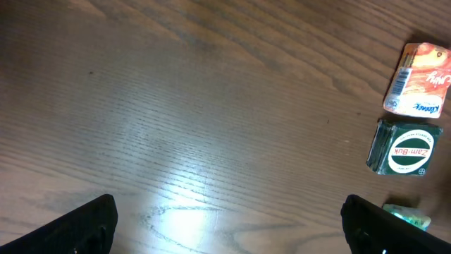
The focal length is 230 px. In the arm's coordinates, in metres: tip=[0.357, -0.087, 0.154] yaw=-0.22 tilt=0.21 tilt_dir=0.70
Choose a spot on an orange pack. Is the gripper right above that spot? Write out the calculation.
Orange pack: pixel (421, 80)
Where the gripper would land: (207, 115)
Error right in the picture ≈ 0.220 m
Error up in the picture ≈ 0.042 m
Picture right, in the arm's axes = (cos(yaw), sin(yaw)) = (cos(-0.22), sin(-0.22)) = (0.976, -0.218)
Picture up, in the arm's axes = (-sin(yaw), cos(yaw)) = (0.218, 0.976)
Move = error right · picture right + error up · picture up = 0.220 · (0.976, -0.218) + 0.042 · (0.218, 0.976) = (0.224, -0.007) m
New position = tip + move = (0.357, -0.087) + (0.224, -0.007) = (0.581, -0.094) m
Length of the move = √(0.224² + (-0.007)²) = 0.224 m
Lined up (within 0.02 m)? 0.224 ≥ 0.02, so no
